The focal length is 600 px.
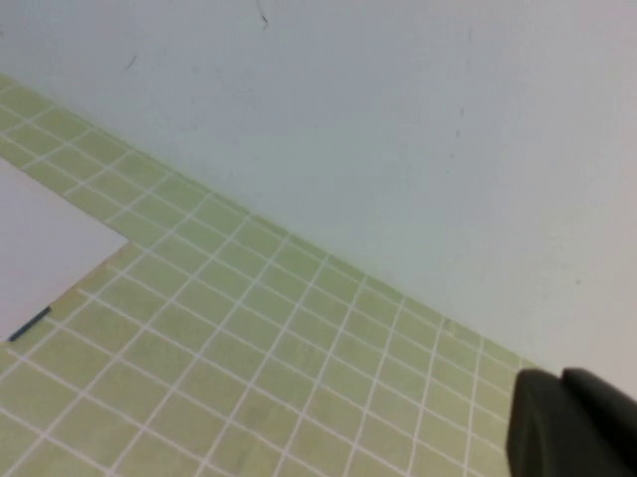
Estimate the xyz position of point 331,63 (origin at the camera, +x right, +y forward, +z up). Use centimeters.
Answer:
(1.7, 54.8, 17.5)

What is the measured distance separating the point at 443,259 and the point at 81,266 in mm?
354

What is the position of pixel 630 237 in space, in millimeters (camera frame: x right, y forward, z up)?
(293, 557, 16)

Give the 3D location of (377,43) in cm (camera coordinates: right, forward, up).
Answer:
(5.6, 52.6, 18.5)

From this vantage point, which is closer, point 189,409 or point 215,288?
point 189,409

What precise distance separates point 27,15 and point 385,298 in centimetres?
47.0

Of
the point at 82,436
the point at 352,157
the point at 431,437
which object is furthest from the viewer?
the point at 352,157

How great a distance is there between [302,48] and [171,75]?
0.14m

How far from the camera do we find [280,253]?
2.059ft

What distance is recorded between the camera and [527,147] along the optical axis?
53.8 centimetres

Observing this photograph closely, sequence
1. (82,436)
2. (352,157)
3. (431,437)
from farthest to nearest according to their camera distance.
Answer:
(352,157)
(431,437)
(82,436)

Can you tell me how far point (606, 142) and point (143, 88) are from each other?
17.47 inches

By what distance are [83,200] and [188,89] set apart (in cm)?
15.2

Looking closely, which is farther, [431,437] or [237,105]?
[237,105]

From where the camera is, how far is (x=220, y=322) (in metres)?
0.52

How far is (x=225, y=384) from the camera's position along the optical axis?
1.542 feet

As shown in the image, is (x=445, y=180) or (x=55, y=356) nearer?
(x=55, y=356)

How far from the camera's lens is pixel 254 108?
0.59m

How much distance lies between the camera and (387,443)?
0.49 metres

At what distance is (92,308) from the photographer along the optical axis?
1.548ft

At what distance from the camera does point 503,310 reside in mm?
643

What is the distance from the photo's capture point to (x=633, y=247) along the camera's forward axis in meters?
0.56

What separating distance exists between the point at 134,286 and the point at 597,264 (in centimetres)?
43.2
